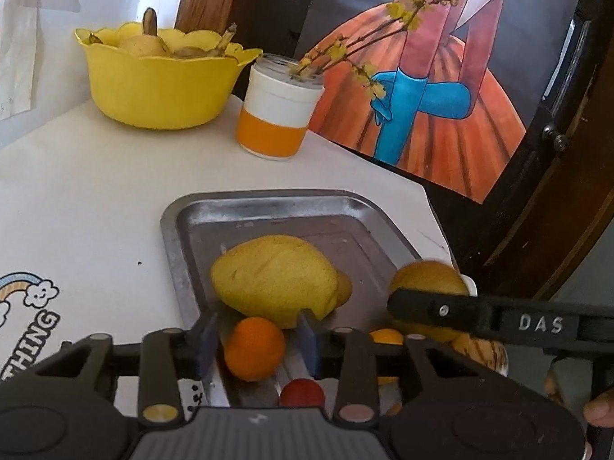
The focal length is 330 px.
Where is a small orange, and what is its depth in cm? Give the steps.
Location: (254, 351)
Edge pixels: (230, 337), (280, 363)
Apparent span = √((280 − 230)² + (363 − 337)²) = 56 px
True span ≈ 2.7 cm
Distance from the camera = focal length × true span ÷ apparent span = 330 × 2.7 ÷ 56 = 15.9 cm
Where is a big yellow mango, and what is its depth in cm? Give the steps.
Location: (272, 277)
Edge pixels: (218, 258), (337, 299)
Apparent span = √((337 − 218)² + (299 − 258)²) = 126 px
True span ≈ 7.0 cm
Distance from the camera = focal length × true span ÷ apparent span = 330 × 7.0 ÷ 126 = 18.3 cm
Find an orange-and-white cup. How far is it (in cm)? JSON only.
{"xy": [279, 103], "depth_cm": 31.9}
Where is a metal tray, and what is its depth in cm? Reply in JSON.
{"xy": [349, 229], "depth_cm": 29.2}
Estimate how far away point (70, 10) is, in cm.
26.2
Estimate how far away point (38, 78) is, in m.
0.264
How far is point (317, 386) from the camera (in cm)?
15.2
